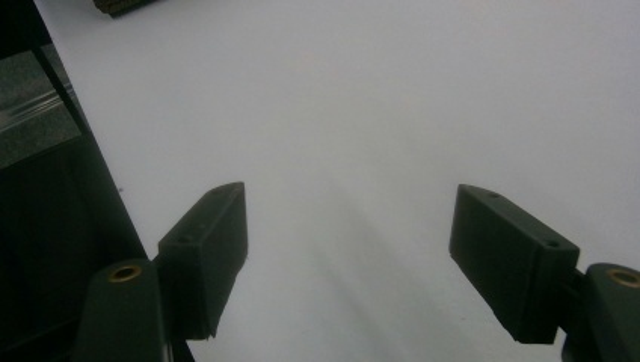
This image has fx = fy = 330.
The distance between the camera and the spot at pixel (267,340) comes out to 0.167 metres.
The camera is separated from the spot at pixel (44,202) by 0.304 metres.
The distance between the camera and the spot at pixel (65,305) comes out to 0.253 metres.
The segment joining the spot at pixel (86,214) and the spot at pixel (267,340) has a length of 0.229 metres.
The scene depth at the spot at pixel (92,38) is 0.296 metres.
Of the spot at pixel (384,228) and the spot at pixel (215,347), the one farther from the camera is the spot at pixel (384,228).
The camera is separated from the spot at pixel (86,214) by 0.295 metres.
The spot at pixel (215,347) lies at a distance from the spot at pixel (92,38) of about 0.294 metres.
